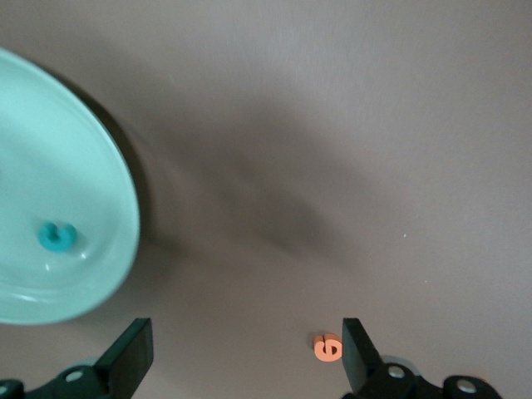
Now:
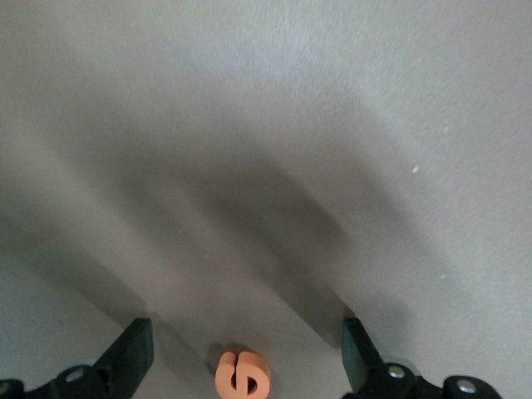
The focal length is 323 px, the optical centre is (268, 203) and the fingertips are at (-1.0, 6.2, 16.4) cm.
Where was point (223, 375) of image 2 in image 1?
[318, 347]
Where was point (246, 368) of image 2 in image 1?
[330, 342]
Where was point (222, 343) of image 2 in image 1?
[314, 331]
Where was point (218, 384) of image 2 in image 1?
[316, 352]
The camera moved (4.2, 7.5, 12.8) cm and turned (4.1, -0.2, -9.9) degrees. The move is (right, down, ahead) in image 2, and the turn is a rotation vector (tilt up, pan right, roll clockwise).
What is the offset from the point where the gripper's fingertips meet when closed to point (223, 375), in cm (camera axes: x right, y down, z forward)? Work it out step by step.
Same point in image 1: (318, 347)
Lens distortion: small
With the camera's turn undone = (318, 347) rotated by (-4.1, 0.2, 9.9) degrees = (293, 383)
Parallax in x = 293 - 223 = 70 px
Pixels from centre = 293 - 268 = 25 px
Depth = (focal length · move right - pixels from centre · move ahead) / parallax = (323 · 4.2 - 25 · 12.8) / 70 = (1356.6 - 320) / 70 = 1036.6 / 70 = 14.8 cm
Right of the camera = (x - centre x) · depth / focal length = (223 - 268) · 14.8 / 323 = -2.1 cm
Down from the camera = (y - centre y) · depth / focal length = (375 - 203) · 14.8 / 323 = 7.9 cm
From the fingertips = (right, down, depth) - fingertips = (-2.1, 7.9, 14.8) - (-1.0, 6.2, 16.4) = (-1.1, 1.7, -1.6) cm
Between the fingers? maybe
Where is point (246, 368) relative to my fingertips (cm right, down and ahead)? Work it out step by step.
Same point in image 1: (330, 342)
Lens distortion: small
With the camera's turn undone = (330, 342) rotated by (-4.1, 0.2, 9.9) degrees = (306, 379)
Parallax in x = 306 - 246 = 60 px
Pixels from centre = 306 - 268 = 38 px
Depth = (focal length · move right - pixels from centre · move ahead) / parallax = (323 · 4.2 - 38 · 12.8) / 60 = (1356.6 - 486.4) / 60 = 870.2 / 60 = 14.5 cm
Right of the camera = (x - centre x) · depth / focal length = (246 - 268) · 14.5 / 323 = -1.0 cm
Down from the camera = (y - centre y) · depth / focal length = (368 - 203) · 14.5 / 323 = 7.4 cm
From the fingertips = (right, down, depth) - fingertips = (-1.0, 7.4, 14.5) - (-1.0, 6.2, 16.4) = (0.0, 1.2, -1.9) cm
Between the fingers? maybe
